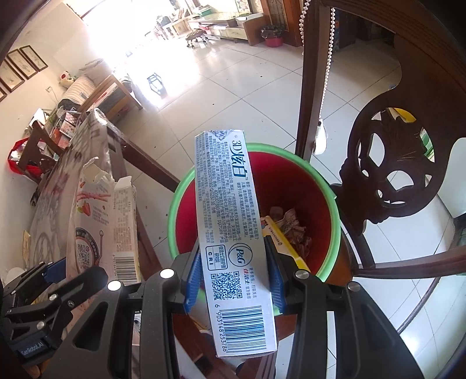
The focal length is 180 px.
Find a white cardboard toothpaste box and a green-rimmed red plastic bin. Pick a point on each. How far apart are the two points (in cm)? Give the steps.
White cardboard toothpaste box: at (233, 233), depth: about 9.8 cm
Green-rimmed red plastic bin: at (329, 198), depth: about 22.0 cm
Gap in the image plane: about 13.2 cm
Depth gap = 22.0 - 9.8 = 12.2 cm
Distance = sqrt(gap in the image plane^2 + depth gap^2) = sqrt(13.2^2 + 12.2^2) = 18.0 cm
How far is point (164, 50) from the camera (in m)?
2.463
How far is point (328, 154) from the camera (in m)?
0.941
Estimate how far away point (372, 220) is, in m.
0.260
